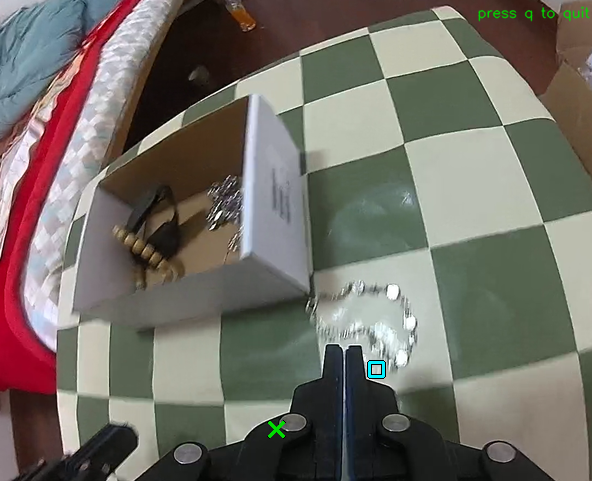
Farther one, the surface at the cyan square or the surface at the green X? the surface at the cyan square
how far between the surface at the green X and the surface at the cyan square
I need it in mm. roughly 118 mm
